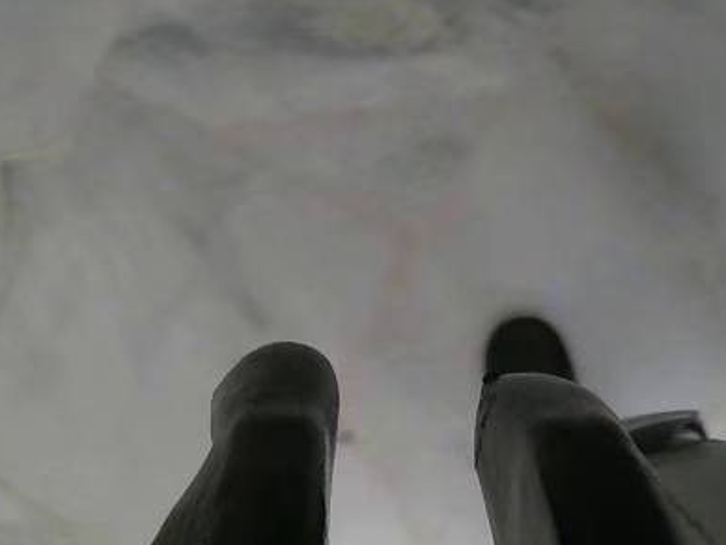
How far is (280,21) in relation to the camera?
66.1cm

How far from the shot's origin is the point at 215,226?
0.677m

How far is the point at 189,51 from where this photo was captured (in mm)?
676

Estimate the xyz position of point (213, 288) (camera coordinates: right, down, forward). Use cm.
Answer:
(-13.5, 1.5, 67.9)

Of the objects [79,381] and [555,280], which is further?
[79,381]

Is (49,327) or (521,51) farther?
(49,327)

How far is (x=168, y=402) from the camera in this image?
69.0cm

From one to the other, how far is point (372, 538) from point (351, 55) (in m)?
0.421

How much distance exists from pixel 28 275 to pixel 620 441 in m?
0.729

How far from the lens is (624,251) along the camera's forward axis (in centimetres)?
62.4

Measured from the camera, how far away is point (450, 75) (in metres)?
0.642

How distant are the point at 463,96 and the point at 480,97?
0.014 meters

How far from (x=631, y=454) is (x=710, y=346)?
1.961 feet

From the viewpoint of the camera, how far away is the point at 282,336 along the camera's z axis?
67.1 cm

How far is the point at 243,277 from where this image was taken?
0.674 meters

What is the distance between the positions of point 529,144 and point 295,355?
0.562m

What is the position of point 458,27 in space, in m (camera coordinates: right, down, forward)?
(0.078, -0.203, 0.640)

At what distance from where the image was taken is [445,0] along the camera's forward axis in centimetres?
64.1

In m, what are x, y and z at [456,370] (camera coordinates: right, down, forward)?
(0.079, 0.084, 0.647)

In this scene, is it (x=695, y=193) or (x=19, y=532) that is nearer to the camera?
(x=695, y=193)

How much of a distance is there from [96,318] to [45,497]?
18.8 cm
